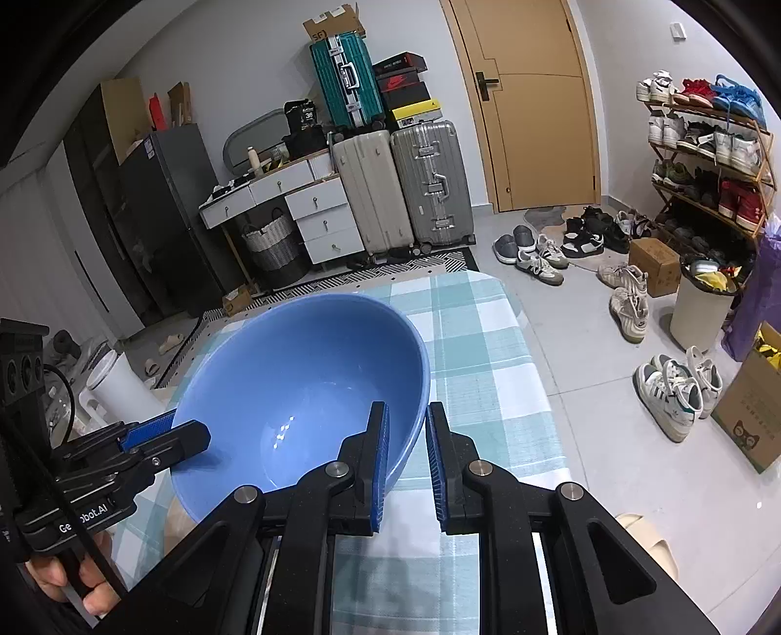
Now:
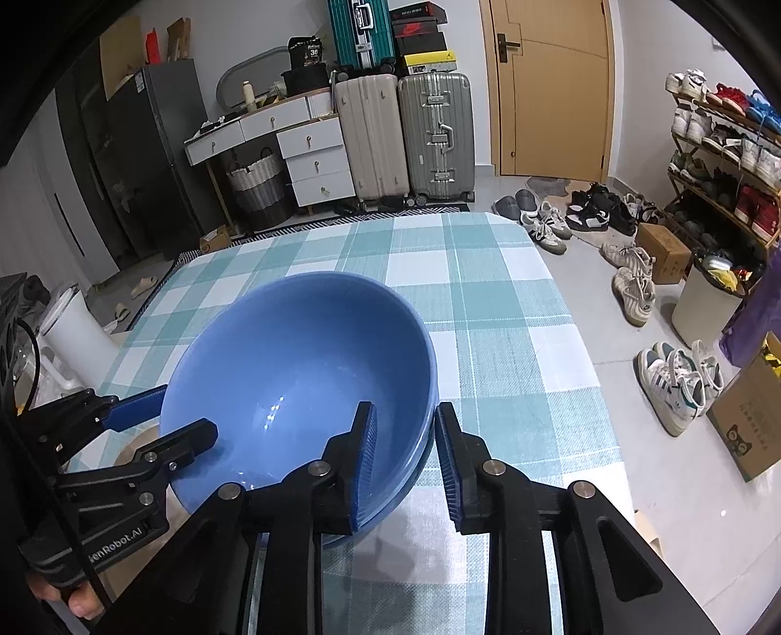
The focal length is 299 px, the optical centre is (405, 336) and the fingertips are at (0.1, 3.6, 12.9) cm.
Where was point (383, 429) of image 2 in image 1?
[393, 434]
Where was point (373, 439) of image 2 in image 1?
[387, 440]
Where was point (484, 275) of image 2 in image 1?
[461, 331]
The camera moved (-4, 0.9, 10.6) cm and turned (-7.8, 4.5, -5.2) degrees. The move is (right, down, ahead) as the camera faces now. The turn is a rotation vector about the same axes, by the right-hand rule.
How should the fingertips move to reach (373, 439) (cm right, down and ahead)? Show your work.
Same point in image 1: (387, 440)
Lens distortion: too large to triangulate
Estimated depth ≈ 11.6 cm
Right of the camera ≈ -1.3 cm
Down from the camera ≈ 4.2 cm
Offset = (right, down, depth) − fingertips = (-1.3, 4.2, 11.6) − (0.1, 3.6, 12.9) = (-1.4, 0.6, -1.3) cm
Would closing now pinch that exact spot? yes
